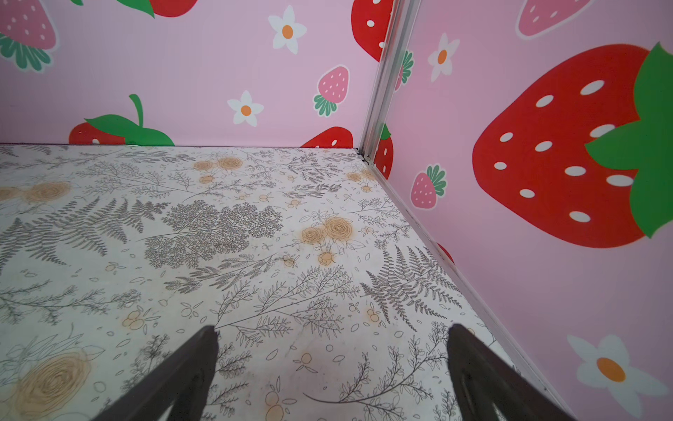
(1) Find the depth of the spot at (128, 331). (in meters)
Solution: Depth: 0.197 meters.
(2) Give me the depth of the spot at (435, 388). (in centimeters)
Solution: It's roughly 20.6 centimeters from the lens.
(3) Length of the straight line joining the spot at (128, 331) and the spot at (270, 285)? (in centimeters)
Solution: About 11.9 centimeters, straight-line.
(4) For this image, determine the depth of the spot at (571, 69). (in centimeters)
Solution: 22.6 centimeters from the camera.
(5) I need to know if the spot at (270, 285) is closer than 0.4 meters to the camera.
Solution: Yes.
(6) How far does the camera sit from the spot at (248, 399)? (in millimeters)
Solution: It's roughly 179 millimeters from the lens.
